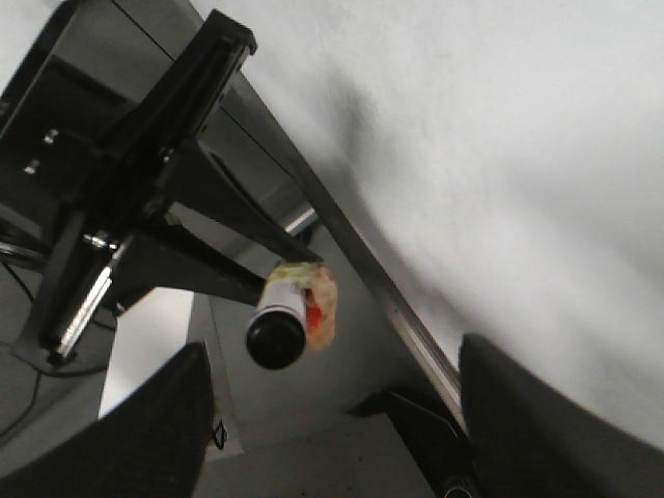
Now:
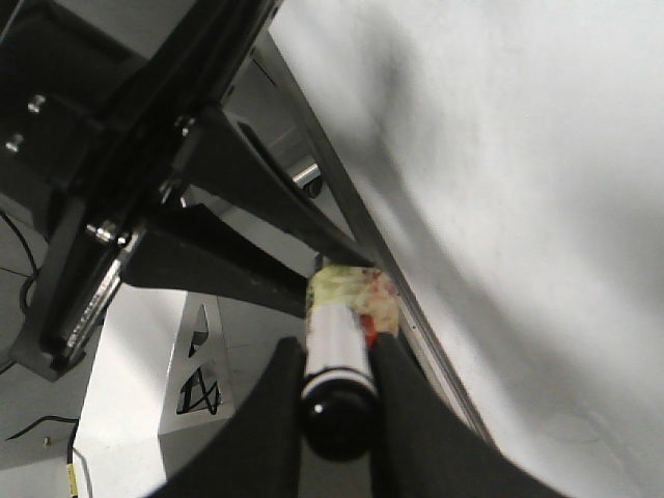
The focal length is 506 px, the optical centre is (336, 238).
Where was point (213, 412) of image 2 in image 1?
[220, 447]
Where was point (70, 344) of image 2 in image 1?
moved
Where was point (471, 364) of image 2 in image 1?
[446, 330]
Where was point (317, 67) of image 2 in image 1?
[293, 101]
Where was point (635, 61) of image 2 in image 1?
[527, 46]
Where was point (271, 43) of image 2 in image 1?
[251, 87]
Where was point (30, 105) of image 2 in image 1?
moved
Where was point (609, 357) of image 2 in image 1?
[546, 287]
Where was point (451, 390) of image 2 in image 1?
[433, 358]
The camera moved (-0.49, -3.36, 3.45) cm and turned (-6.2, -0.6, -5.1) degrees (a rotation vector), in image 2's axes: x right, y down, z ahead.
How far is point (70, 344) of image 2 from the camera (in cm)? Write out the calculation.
Match in image 1: it moved, so can't triangulate
Estimated depth ≈ 20.6 cm
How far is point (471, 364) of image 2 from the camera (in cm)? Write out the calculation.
Match in image 1: (446, 330)
Lens distortion: small
Without the rotation = (446, 330) rotated by (6.2, 0.6, 5.1) degrees = (444, 284)
Parallax in y = 284 − 364 = -80 px
Pixels from centre = 284 − 238 = 46 px
Depth = (focal length × move down − pixels from centre × move ahead) / parallax = (506 × (-3.36) − 46 × 3.45) / (-80) = (-1700.16 − 158.7) / (-80) = -1858.86 / (-80) = 23.2 cm
